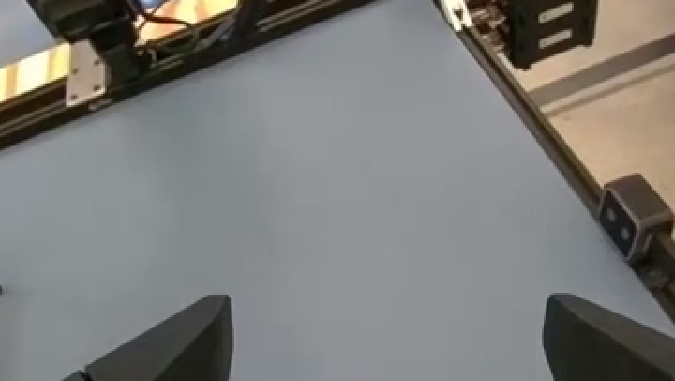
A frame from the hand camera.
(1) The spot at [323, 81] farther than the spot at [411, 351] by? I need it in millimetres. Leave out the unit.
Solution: 233
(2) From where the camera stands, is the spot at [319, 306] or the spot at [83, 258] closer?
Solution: spot at [319, 306]
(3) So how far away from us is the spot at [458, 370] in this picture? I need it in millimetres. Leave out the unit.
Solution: 424
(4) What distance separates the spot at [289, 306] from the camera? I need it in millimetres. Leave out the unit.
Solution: 495
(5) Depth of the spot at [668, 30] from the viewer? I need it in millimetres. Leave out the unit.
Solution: 1844
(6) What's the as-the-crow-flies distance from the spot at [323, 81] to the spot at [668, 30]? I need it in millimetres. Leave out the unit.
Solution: 1588
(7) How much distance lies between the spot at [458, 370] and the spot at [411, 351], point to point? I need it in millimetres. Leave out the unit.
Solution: 37
